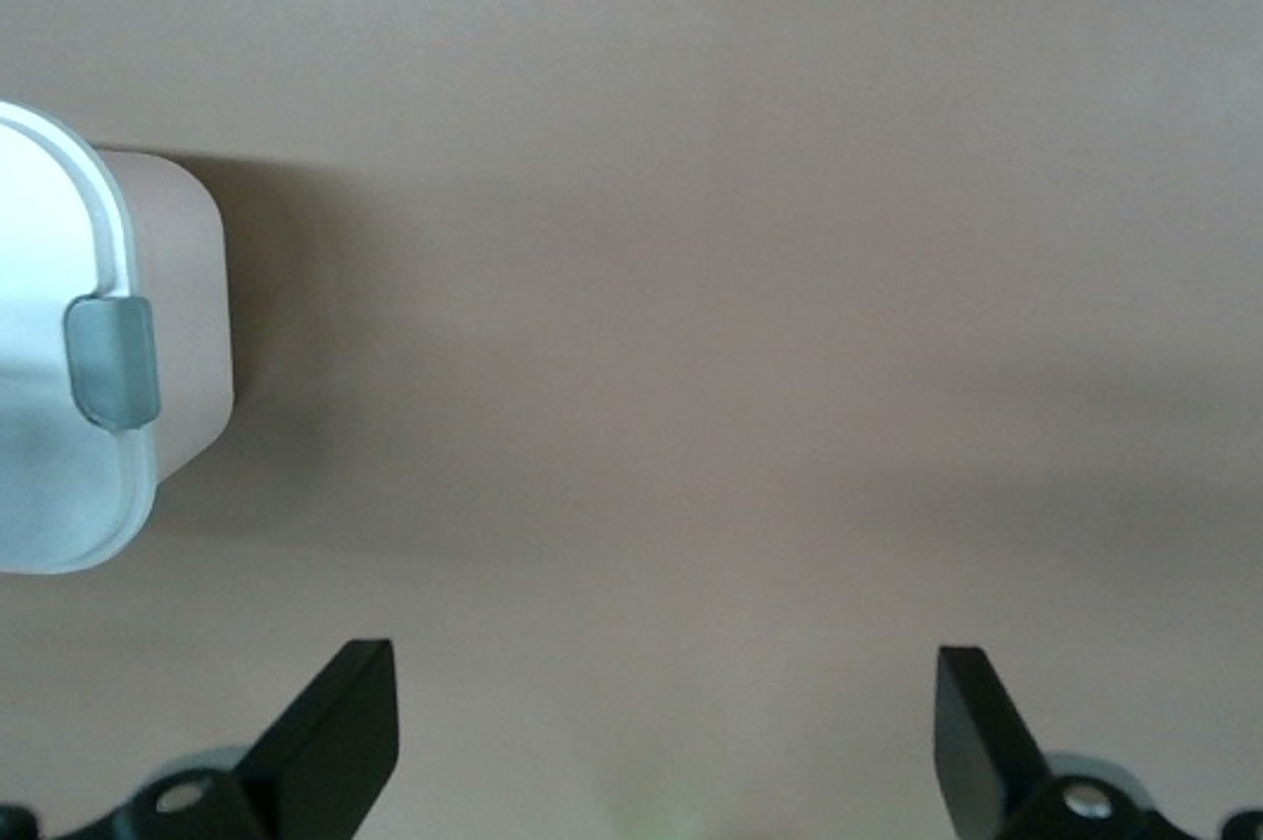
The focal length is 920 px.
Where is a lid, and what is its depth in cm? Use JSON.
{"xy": [62, 345], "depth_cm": 44.6}
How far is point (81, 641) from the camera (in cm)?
66.5
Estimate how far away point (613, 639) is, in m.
0.649
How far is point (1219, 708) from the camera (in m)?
0.644
